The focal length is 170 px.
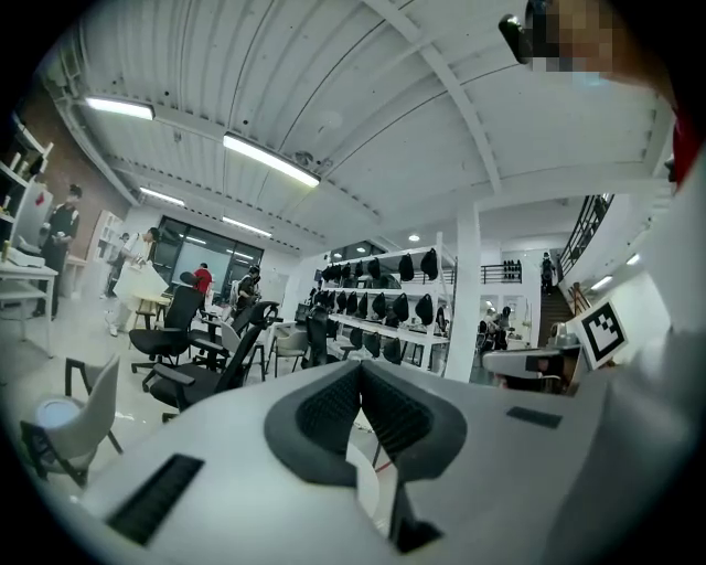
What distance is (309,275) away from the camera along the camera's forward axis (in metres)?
5.00

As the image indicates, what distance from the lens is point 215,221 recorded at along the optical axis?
377.8cm

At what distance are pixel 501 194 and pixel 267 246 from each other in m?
5.29

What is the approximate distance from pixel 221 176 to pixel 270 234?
1.75 meters

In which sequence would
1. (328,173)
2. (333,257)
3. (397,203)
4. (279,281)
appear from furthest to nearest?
(333,257)
(279,281)
(397,203)
(328,173)

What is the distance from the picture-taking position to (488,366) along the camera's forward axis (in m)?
0.17

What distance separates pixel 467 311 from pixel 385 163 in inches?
75.48

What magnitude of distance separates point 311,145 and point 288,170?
427 millimetres

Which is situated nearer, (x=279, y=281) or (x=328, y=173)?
(x=328, y=173)

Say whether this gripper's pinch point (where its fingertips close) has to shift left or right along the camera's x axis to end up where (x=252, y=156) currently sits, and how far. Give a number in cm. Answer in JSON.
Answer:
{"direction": "left", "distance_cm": 111.5}

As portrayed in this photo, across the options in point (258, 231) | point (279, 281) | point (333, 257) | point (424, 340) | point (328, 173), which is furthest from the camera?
point (333, 257)

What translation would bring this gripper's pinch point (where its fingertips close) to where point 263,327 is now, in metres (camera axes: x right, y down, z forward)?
(-0.575, 0.235, 0.812)

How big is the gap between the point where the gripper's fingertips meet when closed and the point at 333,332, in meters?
2.20

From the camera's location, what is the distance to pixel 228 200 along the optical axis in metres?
2.82

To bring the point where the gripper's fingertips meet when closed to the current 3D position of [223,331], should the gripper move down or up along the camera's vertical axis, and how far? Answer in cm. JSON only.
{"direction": "down", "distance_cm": 45.5}

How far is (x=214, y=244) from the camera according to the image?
379.1 centimetres

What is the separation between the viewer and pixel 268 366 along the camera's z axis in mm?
2263

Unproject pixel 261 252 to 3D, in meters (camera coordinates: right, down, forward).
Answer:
(-2.800, -0.839, 4.548)

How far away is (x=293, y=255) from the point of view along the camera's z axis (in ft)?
15.95

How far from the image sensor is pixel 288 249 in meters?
4.78

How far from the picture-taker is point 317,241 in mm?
4189

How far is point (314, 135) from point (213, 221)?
4.26 metres

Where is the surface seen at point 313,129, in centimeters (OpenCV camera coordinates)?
(-44.9, -161.1, 139.1)

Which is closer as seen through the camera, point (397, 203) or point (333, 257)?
point (397, 203)

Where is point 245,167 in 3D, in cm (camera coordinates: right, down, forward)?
(-168.5, -172.9, 197.6)

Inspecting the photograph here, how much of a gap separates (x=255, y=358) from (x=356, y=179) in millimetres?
2523

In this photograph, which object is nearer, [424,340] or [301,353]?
[424,340]
